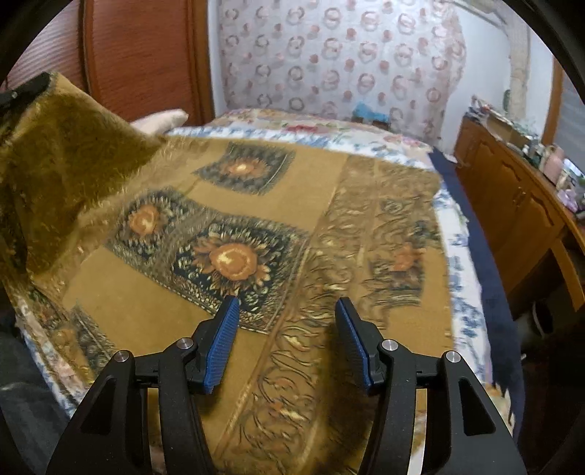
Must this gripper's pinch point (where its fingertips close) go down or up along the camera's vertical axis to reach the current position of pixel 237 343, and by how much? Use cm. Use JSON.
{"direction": "down", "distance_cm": 2.2}

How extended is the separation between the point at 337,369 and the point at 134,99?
1209 millimetres

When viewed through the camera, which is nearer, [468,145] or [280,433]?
[280,433]

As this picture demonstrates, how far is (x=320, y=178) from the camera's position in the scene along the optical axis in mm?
235

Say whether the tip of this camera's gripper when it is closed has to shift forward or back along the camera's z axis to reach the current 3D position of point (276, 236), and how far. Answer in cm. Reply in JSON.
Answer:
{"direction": "forward", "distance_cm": 4.7}

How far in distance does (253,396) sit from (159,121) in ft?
1.733

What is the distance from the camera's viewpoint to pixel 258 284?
0.146 m

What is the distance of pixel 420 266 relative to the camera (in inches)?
5.82

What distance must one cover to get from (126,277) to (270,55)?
2.205m

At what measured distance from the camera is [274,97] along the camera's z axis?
182.8 cm

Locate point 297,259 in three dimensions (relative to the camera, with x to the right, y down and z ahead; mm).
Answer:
(7, 13, 162)

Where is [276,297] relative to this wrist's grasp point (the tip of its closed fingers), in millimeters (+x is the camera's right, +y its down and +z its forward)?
(-8, -1, 11)

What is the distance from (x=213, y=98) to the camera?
1.930 m

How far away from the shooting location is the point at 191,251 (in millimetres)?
162

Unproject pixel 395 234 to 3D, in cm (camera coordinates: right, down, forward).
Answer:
(8.8, -0.6, 16.9)

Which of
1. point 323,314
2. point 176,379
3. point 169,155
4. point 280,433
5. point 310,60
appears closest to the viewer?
point 176,379

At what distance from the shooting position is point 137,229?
174 mm

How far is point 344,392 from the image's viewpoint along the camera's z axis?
0.097 meters

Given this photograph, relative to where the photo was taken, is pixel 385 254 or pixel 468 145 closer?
pixel 385 254

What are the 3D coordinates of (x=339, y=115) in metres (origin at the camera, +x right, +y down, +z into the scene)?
(0.474, -1.156, 1.801)

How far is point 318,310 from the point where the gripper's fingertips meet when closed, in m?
0.020

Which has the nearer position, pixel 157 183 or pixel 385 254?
pixel 385 254

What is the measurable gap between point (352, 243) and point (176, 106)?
1.320 metres

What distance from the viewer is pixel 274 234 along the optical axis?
0.586 feet

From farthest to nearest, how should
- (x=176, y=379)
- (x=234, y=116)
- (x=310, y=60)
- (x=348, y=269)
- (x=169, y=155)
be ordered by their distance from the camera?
(x=310, y=60), (x=234, y=116), (x=169, y=155), (x=348, y=269), (x=176, y=379)

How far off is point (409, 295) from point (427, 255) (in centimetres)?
5.4

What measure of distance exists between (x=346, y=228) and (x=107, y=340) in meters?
0.205
